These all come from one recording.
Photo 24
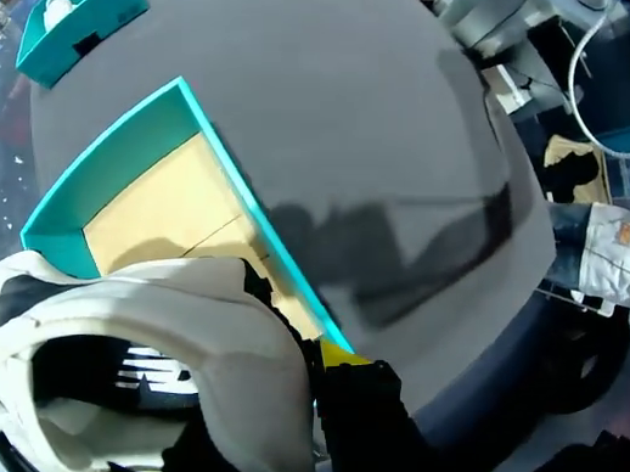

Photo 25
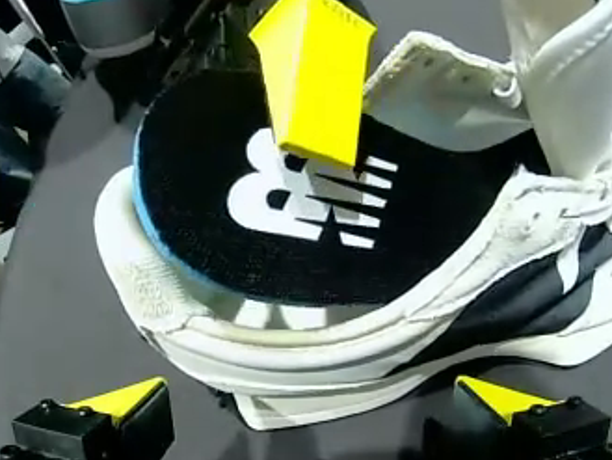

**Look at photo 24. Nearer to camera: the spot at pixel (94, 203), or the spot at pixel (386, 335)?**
Checking the spot at pixel (94, 203) against the spot at pixel (386, 335), the one with less depth is the spot at pixel (94, 203).

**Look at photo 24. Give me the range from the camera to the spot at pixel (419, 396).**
Looking through the camera, the spot at pixel (419, 396) is about 40.8 centimeters away.

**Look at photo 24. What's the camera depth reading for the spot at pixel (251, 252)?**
Looking through the camera, the spot at pixel (251, 252) is about 35.0 centimeters away.

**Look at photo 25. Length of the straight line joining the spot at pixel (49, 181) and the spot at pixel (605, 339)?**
The distance of the spot at pixel (49, 181) from the spot at pixel (605, 339) is about 47.0 centimeters.

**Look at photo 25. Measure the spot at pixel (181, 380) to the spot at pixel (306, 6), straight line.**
The estimated distance from the spot at pixel (306, 6) to the spot at pixel (181, 380) is 18.9 centimeters.

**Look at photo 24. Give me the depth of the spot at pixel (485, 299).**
The spot at pixel (485, 299) is at a depth of 43.1 centimeters.

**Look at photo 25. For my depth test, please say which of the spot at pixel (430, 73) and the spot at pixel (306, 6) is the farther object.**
Looking at the spot at pixel (430, 73) and the spot at pixel (306, 6), the one further back is the spot at pixel (430, 73).

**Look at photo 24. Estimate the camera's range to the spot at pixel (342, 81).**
The camera sees the spot at pixel (342, 81) at a depth of 38.0 centimeters.

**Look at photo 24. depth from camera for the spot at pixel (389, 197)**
Looking through the camera, the spot at pixel (389, 197) is about 39.2 centimeters away.

